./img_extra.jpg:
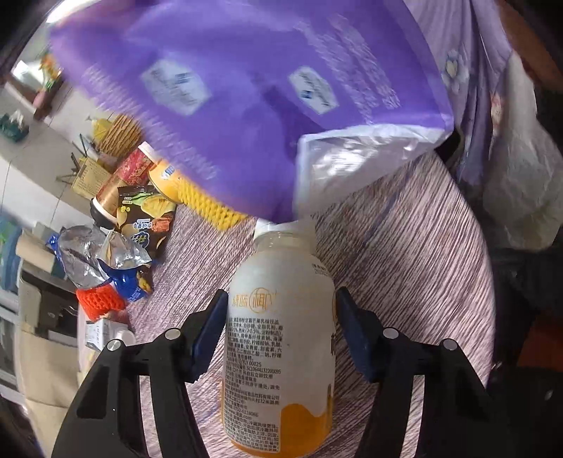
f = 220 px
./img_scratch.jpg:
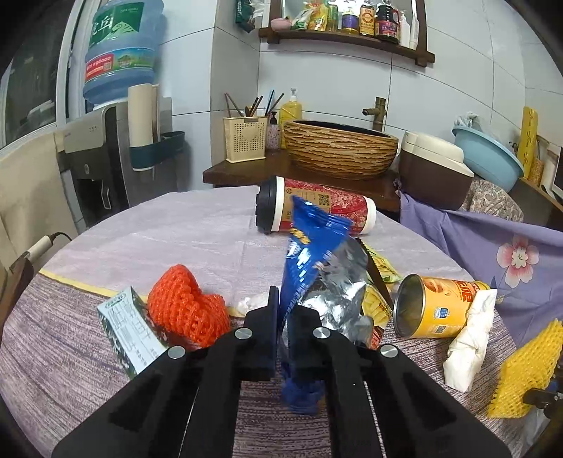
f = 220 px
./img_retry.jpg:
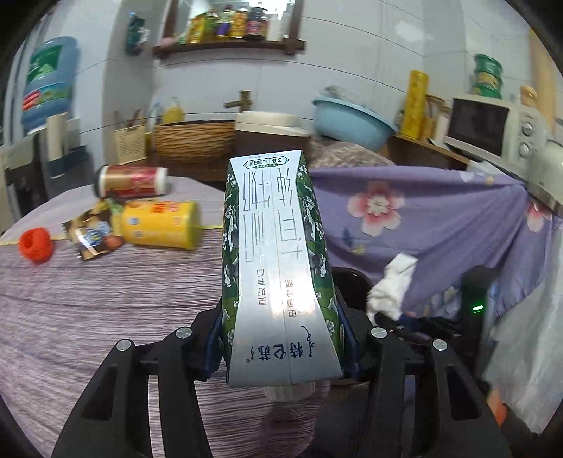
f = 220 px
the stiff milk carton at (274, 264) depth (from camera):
4 inches
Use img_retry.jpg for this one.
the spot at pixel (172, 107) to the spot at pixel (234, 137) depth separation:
8 inches
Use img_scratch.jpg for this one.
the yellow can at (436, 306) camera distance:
6 inches
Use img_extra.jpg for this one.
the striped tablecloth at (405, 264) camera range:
5 inches
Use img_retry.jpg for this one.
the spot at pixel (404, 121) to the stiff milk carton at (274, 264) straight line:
43 inches
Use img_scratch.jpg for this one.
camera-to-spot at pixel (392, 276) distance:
10 inches
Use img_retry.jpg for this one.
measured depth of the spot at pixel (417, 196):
19 inches
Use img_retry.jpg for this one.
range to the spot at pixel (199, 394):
5 inches
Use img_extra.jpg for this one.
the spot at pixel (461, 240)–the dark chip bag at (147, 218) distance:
13 inches
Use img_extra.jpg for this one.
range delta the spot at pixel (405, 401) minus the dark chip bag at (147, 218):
-8 inches
